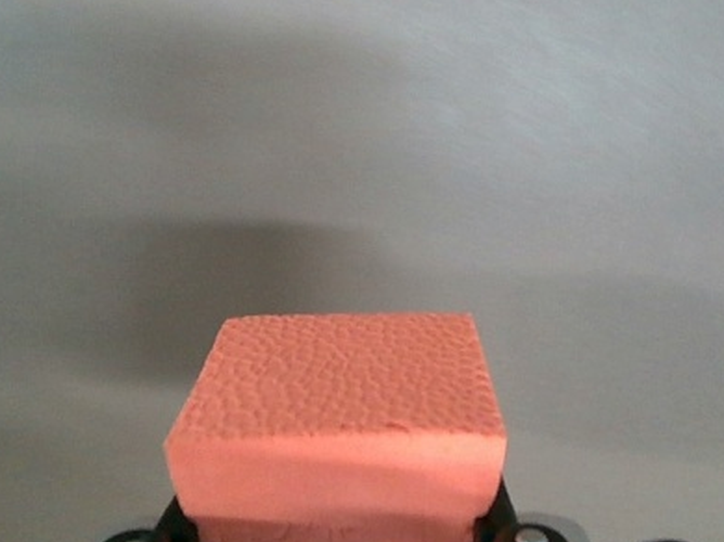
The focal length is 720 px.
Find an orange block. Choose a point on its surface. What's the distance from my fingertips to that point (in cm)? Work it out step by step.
Where the fingertips would meet: at (349, 476), depth ~ 16.4 cm
Orange block: at (336, 444), depth ~ 13.2 cm
Forward = object depth - fingertip depth = 13.2 - 16.4 = -3.2 cm
Right of the fingertips ~ 0.0 cm
Down from the fingertips ~ -1.7 cm
Straight-line distance = sqrt(forward**2 + right**2 + down**2) = sqrt((-3.2)**2 + 0.0**2 + (-1.7)**2) = 3.6 cm
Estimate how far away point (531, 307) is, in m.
0.288
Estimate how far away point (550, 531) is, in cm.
11.7
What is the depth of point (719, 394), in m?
0.299
